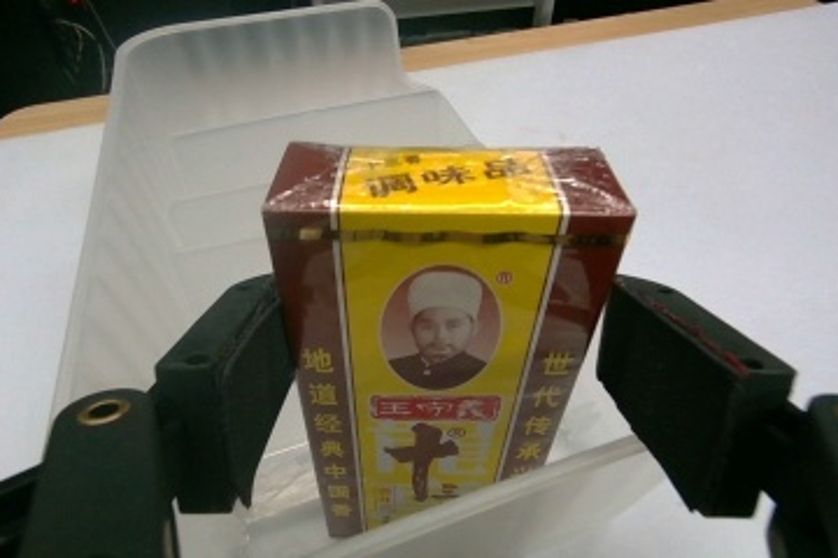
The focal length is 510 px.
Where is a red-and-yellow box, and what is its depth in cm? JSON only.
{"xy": [448, 249], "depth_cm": 7.8}
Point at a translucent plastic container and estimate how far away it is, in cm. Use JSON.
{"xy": [243, 84], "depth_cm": 24.3}
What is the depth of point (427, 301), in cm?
8.4
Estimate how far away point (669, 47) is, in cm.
41.4
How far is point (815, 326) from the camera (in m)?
0.22
